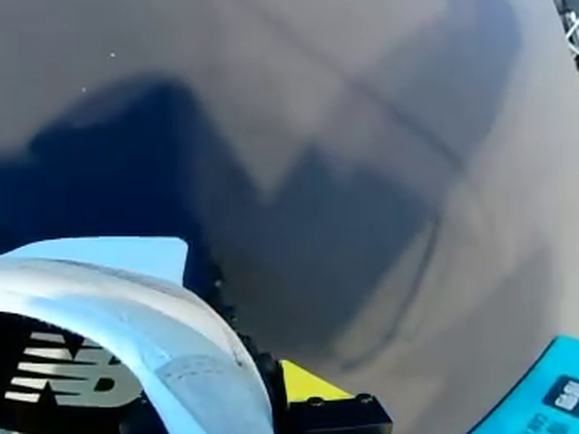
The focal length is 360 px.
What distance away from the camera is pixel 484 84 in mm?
260

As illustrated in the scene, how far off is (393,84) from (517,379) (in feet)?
1.115

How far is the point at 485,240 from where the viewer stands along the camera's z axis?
0.847 feet

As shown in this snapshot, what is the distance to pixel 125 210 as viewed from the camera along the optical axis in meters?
0.147

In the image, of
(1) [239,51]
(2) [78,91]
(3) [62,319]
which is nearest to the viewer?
(3) [62,319]

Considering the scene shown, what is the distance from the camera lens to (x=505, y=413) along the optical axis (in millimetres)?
275

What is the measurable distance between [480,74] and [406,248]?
17.6 centimetres

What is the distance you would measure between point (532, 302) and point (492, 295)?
97 millimetres

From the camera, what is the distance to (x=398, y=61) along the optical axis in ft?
0.704

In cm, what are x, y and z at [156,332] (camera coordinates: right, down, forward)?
(-2.9, 2.6, 7.2)

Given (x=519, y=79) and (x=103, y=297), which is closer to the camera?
(x=103, y=297)

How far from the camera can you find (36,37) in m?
0.123

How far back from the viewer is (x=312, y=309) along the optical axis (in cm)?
18.9

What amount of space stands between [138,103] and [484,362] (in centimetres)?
33.3

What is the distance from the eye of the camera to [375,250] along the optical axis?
20.6 centimetres

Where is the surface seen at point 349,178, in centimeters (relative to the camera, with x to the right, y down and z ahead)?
(3.4, -2.2, 19.8)

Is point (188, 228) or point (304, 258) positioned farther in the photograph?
point (304, 258)
